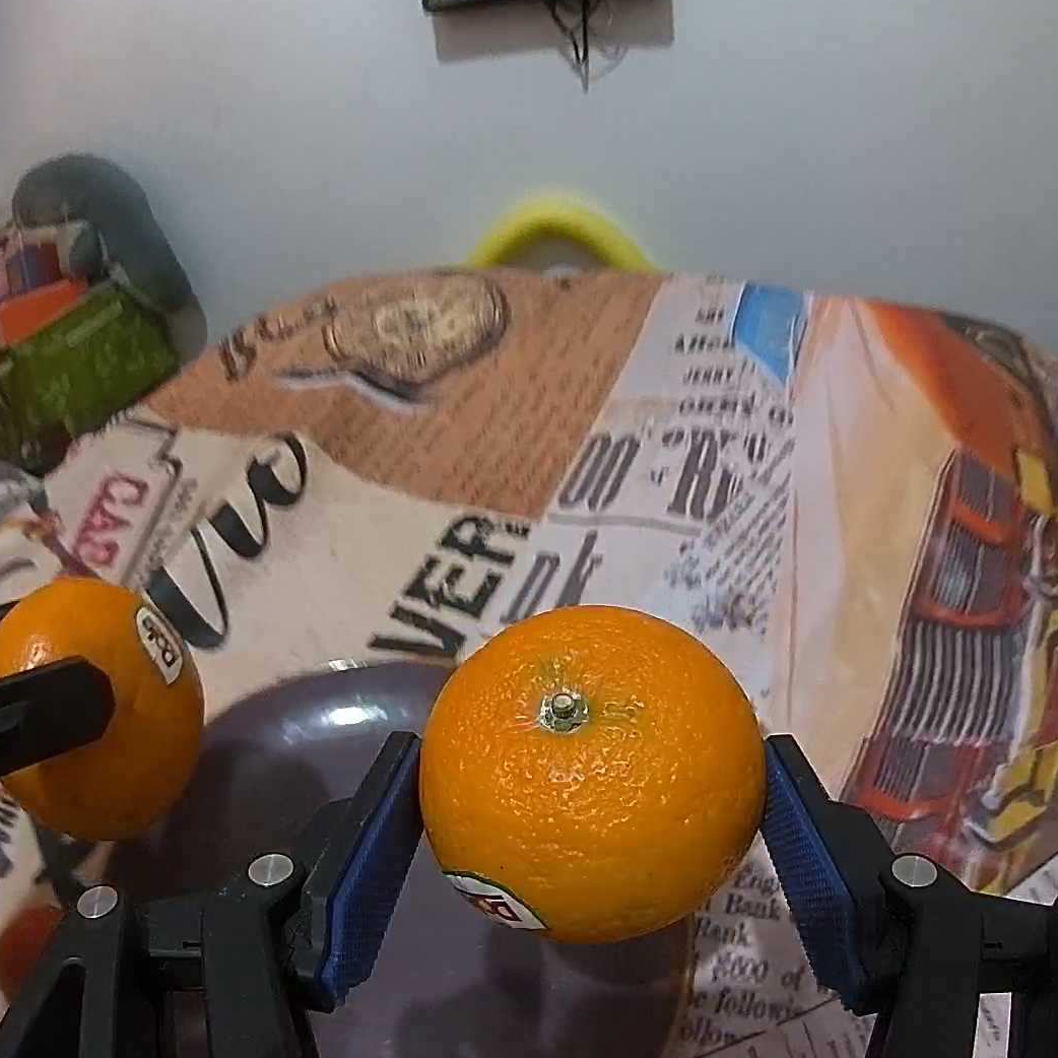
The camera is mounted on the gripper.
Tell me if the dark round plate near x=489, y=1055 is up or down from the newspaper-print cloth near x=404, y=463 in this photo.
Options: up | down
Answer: down
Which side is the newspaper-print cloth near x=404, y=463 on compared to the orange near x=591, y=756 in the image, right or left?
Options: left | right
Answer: left
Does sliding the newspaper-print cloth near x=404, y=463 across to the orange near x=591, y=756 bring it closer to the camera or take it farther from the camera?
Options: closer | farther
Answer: closer
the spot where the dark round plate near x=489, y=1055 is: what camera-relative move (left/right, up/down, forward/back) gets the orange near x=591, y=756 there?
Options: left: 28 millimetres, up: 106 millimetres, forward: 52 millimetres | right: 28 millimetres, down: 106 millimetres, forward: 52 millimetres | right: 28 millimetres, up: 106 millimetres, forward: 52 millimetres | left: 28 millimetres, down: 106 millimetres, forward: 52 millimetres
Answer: left: 28 millimetres, down: 106 millimetres, forward: 52 millimetres
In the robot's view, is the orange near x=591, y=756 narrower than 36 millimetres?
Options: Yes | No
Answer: No
